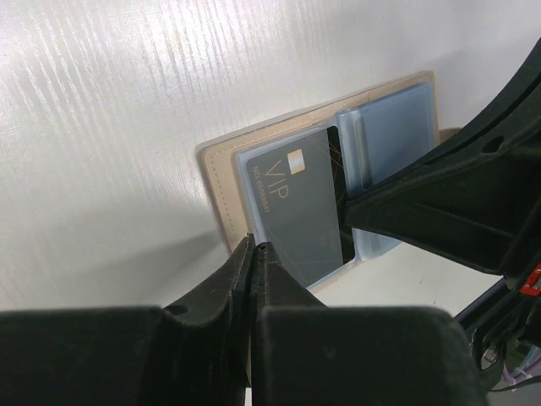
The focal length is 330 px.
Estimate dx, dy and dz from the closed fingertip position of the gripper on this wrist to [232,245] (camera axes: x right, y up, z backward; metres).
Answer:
(-0.014, 0.000, -0.015)

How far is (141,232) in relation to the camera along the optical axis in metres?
0.141

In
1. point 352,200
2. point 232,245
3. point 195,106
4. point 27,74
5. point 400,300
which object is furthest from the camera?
point 400,300

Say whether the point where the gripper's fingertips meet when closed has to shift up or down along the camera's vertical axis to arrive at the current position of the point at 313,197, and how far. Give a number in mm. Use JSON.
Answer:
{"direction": "up", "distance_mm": 24}

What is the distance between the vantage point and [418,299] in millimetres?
268

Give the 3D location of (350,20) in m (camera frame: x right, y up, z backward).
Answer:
(0.040, 0.096, -0.169)

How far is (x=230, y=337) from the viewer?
0.068m

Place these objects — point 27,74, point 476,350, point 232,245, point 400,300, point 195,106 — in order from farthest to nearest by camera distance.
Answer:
point 476,350 → point 400,300 → point 232,245 → point 195,106 → point 27,74

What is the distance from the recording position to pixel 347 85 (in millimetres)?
178

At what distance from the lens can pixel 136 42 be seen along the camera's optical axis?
12.3 cm

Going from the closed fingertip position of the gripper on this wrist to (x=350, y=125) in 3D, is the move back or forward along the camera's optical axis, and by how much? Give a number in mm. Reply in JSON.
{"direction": "forward", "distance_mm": 30}

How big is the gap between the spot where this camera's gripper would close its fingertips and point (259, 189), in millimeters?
30

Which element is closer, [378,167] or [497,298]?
[378,167]

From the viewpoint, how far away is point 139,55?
124 millimetres

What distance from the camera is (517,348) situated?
413mm

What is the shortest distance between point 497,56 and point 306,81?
0.174m

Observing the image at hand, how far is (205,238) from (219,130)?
0.167 ft

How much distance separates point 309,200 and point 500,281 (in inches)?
11.23

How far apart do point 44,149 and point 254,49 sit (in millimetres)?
94

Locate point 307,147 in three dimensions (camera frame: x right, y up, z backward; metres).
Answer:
(0.018, 0.030, -0.169)

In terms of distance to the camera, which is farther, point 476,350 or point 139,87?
point 476,350

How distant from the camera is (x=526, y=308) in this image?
0.370 metres

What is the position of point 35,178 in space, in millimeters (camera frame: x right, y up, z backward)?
(-85, 10, -118)

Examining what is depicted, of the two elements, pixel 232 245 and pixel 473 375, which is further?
pixel 232 245

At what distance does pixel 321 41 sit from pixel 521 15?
7.38 inches

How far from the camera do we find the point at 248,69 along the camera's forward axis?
5.81 inches

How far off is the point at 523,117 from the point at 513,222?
0.159 ft
